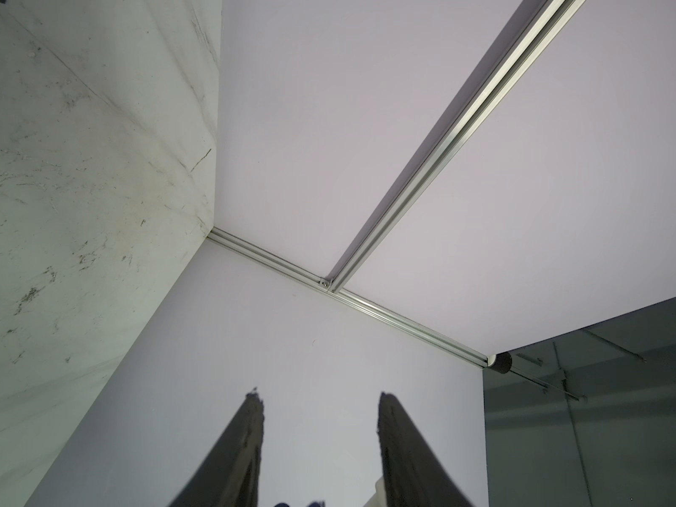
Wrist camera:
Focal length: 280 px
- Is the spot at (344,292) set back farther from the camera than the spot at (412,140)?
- yes
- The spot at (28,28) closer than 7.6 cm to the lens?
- no
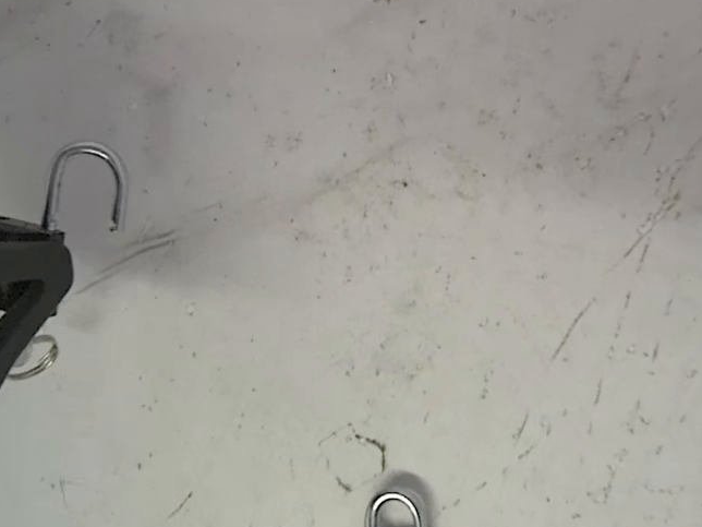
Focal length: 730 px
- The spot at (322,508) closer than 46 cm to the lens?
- yes
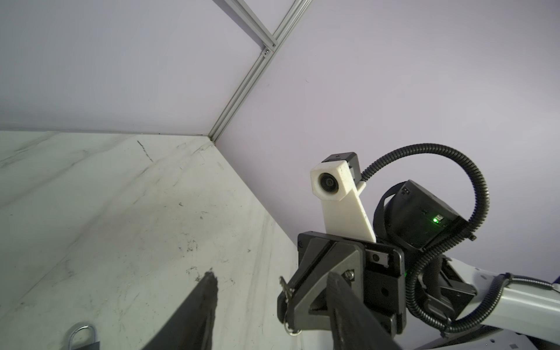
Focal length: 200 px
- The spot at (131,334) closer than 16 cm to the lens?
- no
